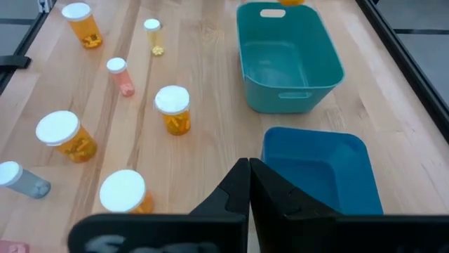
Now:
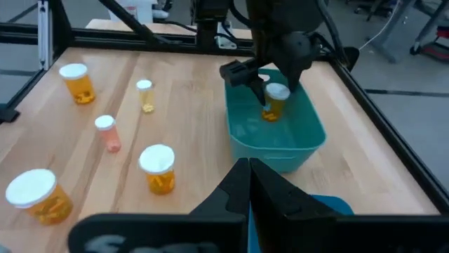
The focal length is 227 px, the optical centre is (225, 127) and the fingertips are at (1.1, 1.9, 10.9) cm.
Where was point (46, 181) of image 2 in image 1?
[70, 122]
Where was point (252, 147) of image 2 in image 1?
[267, 86]
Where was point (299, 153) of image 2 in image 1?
[315, 92]
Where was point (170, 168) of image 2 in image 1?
[185, 108]
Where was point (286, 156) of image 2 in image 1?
[301, 95]
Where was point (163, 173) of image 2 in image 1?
[179, 114]
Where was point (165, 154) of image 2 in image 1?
[179, 94]
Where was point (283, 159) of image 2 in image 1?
[297, 99]
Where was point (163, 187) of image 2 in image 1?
[179, 128]
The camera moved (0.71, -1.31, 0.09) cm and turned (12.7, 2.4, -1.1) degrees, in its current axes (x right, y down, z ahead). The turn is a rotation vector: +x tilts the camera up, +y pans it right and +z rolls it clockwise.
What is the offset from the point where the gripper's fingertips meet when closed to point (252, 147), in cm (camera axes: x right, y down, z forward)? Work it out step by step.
Same point in image 1: (267, 86)
Lens distortion: small
Without the rotation = (267, 86) rotated by (-12.7, -2.4, 1.1) degrees = (257, 138)
Shift in y = 138 - 147 = -9 px, too small to triangulate
Depth by eye ≈ 30.3 cm
Right of the camera = (x - centre x) × depth / focal length = (252 - 225) × 30.3 / 227 = 3.6 cm
Down from the camera = (y - centre y) × depth / focal length = (147 - 127) × 30.3 / 227 = 2.7 cm
From the fingertips = (right, down, depth) - fingertips = (3.6, 2.7, 30.3) - (1.1, 1.9, 10.9) = (2.5, 0.8, 19.4) cm
If I closed now, would that point be between the fingertips? no
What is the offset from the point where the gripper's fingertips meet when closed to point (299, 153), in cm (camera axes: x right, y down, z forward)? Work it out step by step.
Same point in image 1: (315, 92)
Lens distortion: small
Without the rotation = (315, 92) rotated by (-12.7, -2.4, 1.1) degrees = (304, 144)
Shift in y = 144 - 153 = -9 px, too small to triangulate
Depth by eye ≈ 31.5 cm
Right of the camera = (x - centre x) × depth / focal length = (299 - 225) × 31.5 / 227 = 10.3 cm
Down from the camera = (y - centre y) × depth / focal length = (153 - 127) × 31.5 / 227 = 3.6 cm
From the fingertips = (right, down, depth) - fingertips = (10.3, 3.6, 31.5) - (1.1, 1.9, 10.9) = (9.2, 1.7, 20.6) cm
If I closed now, would that point be between the fingertips? no
